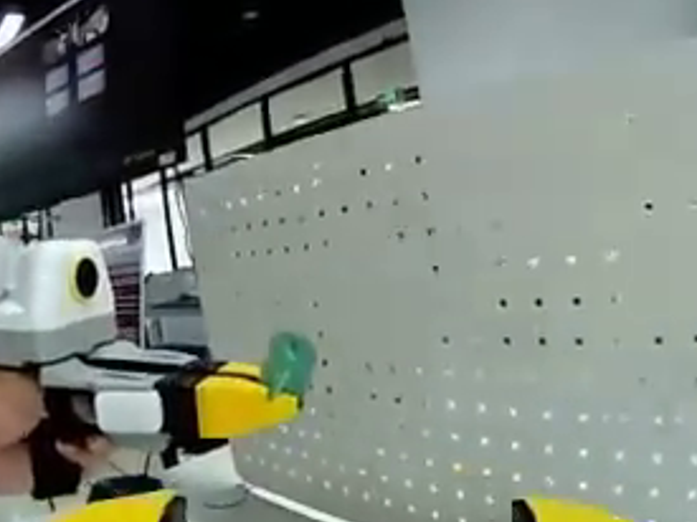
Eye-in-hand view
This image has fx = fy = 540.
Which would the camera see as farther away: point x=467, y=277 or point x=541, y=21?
point x=541, y=21
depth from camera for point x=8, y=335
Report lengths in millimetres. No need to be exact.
237
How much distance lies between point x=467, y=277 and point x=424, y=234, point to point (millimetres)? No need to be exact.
45
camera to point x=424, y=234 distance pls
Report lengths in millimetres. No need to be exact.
380
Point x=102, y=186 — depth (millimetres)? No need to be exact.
772
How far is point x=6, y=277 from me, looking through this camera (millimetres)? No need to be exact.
245
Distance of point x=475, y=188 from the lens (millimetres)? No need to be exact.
348
